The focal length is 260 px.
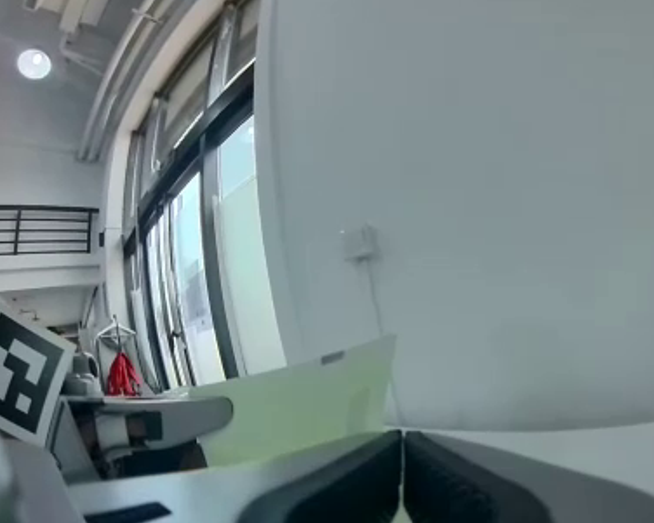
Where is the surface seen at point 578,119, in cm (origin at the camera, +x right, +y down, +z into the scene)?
(50.4, -34.2, 36.7)

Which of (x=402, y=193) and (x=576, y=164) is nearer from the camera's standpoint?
(x=576, y=164)

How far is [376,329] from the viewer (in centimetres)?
66.4

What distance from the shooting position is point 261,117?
3.402 ft

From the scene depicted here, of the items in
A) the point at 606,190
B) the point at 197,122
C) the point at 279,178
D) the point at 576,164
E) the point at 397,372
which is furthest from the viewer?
the point at 197,122

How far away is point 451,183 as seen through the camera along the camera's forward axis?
55.4 centimetres

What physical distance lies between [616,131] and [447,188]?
1.347 ft

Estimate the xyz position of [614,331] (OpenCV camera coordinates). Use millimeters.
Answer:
(548, 121, 294)

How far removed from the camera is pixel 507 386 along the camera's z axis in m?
0.43

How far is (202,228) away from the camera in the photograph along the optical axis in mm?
1828

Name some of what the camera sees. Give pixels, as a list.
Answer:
- green sheet [303, 400]

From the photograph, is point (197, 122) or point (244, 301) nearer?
point (244, 301)

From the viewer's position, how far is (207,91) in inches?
82.88

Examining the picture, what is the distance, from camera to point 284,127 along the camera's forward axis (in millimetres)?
964

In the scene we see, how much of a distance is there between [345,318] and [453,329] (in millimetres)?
310

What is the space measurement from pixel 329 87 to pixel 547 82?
25.88 inches

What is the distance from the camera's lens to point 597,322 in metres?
0.32

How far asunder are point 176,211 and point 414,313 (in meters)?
2.49
